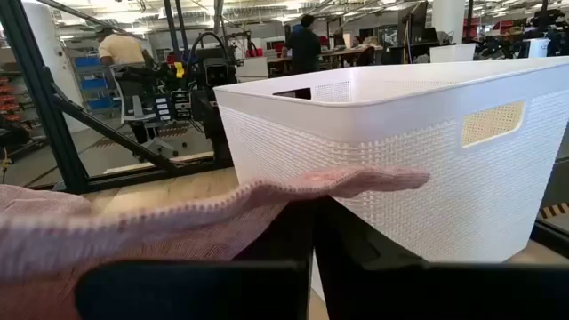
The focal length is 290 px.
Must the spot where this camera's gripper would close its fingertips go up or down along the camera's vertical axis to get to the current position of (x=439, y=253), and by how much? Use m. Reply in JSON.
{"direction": "down", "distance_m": 0.066}

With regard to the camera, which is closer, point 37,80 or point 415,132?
point 415,132

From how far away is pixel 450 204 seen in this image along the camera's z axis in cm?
24.1

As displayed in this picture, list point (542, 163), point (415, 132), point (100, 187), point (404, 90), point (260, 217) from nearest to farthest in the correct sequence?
point (260, 217), point (415, 132), point (542, 163), point (404, 90), point (100, 187)

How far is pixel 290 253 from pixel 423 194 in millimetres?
192

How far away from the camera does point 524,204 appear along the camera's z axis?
0.984 feet

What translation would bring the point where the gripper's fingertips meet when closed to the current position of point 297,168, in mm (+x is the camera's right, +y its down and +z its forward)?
(2, -10, 146)

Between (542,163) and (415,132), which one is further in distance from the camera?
(542,163)

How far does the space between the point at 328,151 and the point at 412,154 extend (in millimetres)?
59

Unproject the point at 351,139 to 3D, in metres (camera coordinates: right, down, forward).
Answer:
(0.043, -0.013, 0.181)

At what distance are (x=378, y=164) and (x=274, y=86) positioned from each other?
365mm

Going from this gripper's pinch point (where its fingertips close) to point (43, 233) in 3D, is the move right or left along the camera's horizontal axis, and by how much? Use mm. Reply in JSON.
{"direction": "left", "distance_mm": 90}

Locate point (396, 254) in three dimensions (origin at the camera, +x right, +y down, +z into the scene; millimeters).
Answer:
(24, 20, 61)

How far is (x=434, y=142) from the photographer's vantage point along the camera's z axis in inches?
8.18

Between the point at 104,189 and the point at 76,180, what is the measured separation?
6.6cm

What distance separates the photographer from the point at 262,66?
2513 millimetres

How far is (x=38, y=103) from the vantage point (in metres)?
0.627

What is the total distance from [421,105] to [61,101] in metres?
0.749

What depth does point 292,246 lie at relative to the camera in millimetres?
64

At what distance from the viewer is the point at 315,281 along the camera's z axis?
305mm

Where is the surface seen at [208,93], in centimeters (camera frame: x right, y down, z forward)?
(-14.6, -12.8, 56.3)

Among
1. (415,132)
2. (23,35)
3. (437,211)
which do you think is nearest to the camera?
(415,132)

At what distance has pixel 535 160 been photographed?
0.280 metres

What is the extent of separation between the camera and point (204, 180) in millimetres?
689

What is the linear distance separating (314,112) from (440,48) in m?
3.709

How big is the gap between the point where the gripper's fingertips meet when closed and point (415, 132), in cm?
12.4

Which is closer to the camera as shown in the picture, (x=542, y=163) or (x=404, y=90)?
(x=542, y=163)
